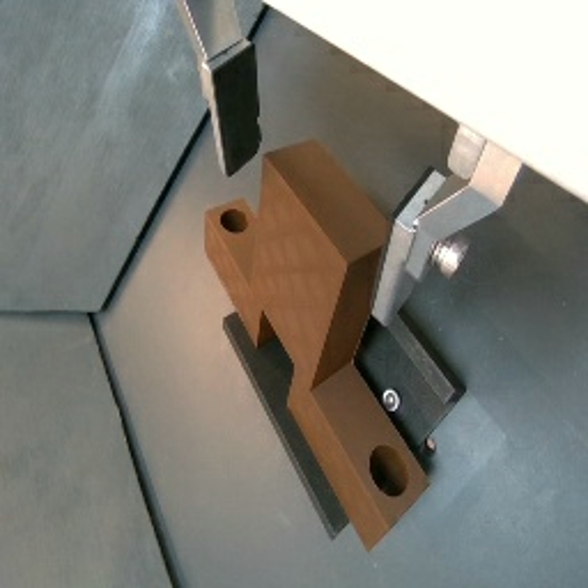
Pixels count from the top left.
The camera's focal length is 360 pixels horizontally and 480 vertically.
distance camera to pixel (405, 322) - 0.168 meters.
camera distance difference pixel (37, 451) vs pixel (524, 292) - 0.128 meters.
pixel (74, 51) z distance from camera - 0.307 meters.
deeper of pixel (251, 416) and pixel (568, 63) - Pixel (251, 416).
Euclidean distance pixel (74, 51) to pixel (524, 292) - 0.366 meters.
